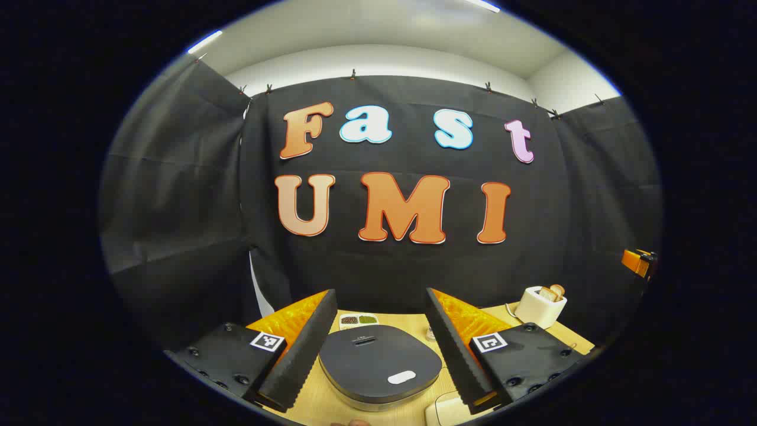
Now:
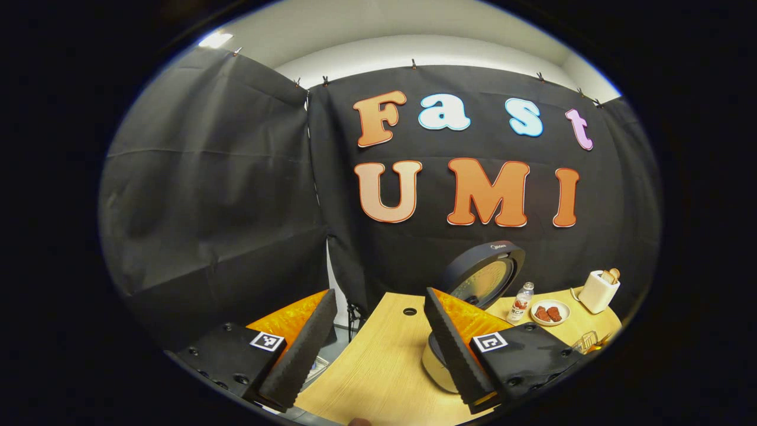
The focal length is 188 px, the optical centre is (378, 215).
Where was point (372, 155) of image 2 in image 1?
[293, 167]
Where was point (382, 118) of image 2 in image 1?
[306, 130]
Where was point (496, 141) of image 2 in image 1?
[416, 155]
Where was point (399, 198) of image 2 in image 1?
[313, 212]
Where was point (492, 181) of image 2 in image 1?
[406, 196]
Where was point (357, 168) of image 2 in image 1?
[277, 180]
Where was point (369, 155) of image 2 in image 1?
[291, 166]
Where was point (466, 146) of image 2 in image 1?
[383, 160]
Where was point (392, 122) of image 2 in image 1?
[315, 134]
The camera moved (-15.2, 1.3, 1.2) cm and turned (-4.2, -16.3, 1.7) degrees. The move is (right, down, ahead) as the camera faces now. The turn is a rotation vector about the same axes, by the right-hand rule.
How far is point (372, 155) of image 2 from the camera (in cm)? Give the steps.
Same point in image 1: (293, 167)
Lens distortion: too large to triangulate
Depth by eye ≈ 84.7 cm
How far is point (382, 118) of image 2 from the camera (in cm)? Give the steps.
Same point in image 1: (306, 130)
Lens distortion: too large to triangulate
Depth by eye ≈ 79.4 cm
